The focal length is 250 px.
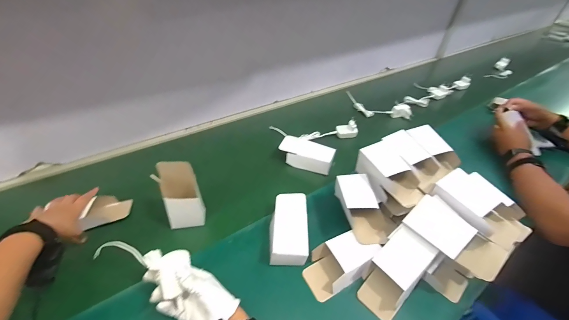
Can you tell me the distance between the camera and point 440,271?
0.464m

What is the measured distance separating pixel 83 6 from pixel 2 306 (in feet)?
1.717

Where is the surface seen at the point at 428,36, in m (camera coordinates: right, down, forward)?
(0.780, -0.672, 1.348)

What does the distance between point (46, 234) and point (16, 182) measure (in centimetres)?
38.0

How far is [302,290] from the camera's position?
46.0 centimetres

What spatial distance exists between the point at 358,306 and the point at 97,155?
74.3 cm

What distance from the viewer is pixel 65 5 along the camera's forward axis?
479 millimetres

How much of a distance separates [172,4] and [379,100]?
1.413 m

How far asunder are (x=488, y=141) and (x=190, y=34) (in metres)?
0.918

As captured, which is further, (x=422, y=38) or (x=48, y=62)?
(x=422, y=38)

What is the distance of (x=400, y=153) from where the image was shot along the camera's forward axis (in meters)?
0.522

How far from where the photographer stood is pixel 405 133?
1.891ft

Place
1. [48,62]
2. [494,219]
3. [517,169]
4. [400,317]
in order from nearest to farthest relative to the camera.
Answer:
1. [400,317]
2. [494,219]
3. [48,62]
4. [517,169]

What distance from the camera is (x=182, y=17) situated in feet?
1.948

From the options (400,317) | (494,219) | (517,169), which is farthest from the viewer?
(517,169)

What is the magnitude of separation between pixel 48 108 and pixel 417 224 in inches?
32.87

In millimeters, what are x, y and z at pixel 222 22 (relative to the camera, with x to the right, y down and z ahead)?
(-165, -365, 661)

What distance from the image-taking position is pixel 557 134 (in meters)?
0.762

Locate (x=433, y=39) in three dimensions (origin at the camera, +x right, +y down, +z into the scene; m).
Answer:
(0.821, -0.664, 1.371)

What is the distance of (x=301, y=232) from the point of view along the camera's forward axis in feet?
1.559

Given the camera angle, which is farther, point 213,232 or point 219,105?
point 219,105

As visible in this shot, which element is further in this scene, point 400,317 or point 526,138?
point 526,138

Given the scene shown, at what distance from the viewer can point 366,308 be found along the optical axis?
422mm
